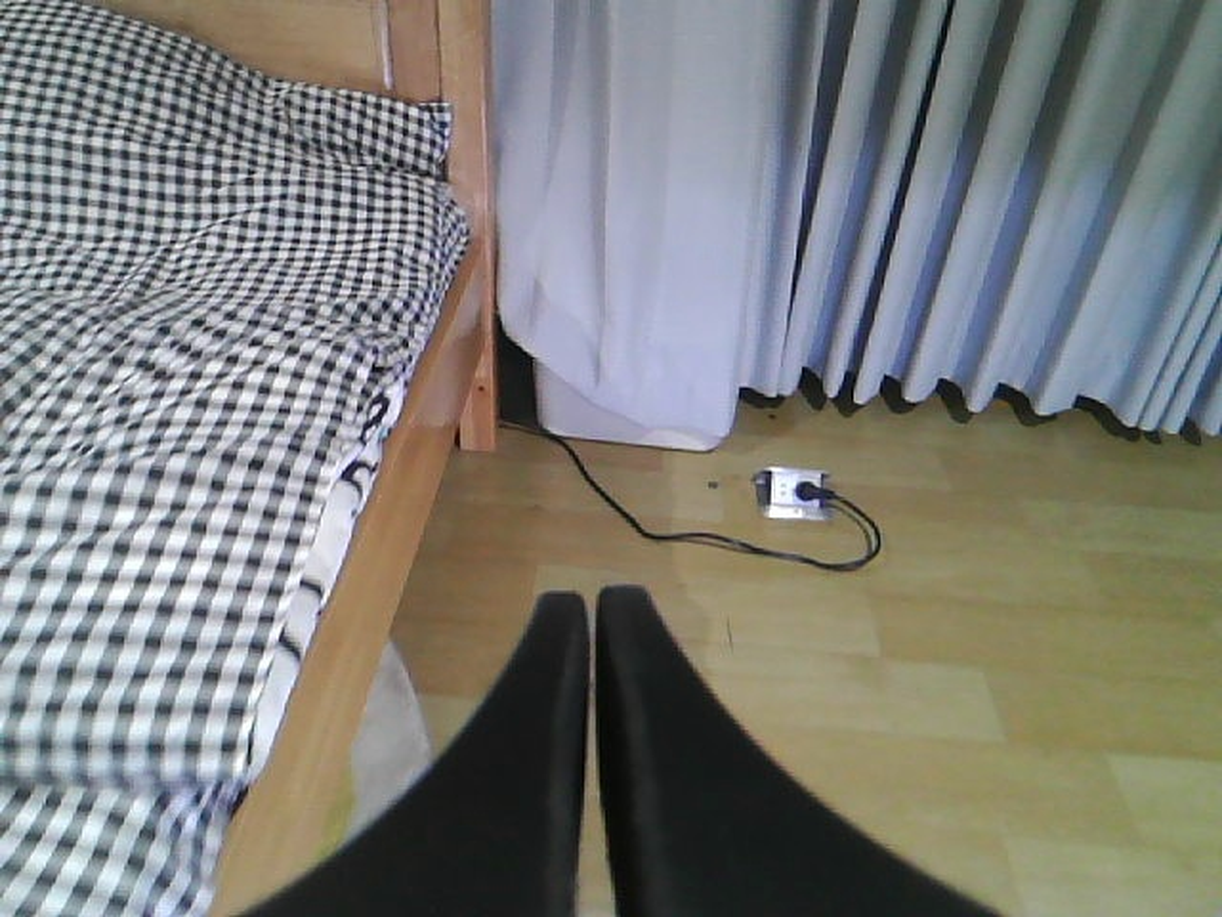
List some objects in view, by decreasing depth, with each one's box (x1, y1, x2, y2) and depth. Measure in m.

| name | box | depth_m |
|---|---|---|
| black power cable | [500, 420, 882, 571] | 1.570 |
| white curtain | [495, 0, 1222, 436] | 1.469 |
| wooden bed frame | [94, 0, 496, 913] | 1.306 |
| black white checkered blanket | [0, 0, 466, 915] | 1.039 |

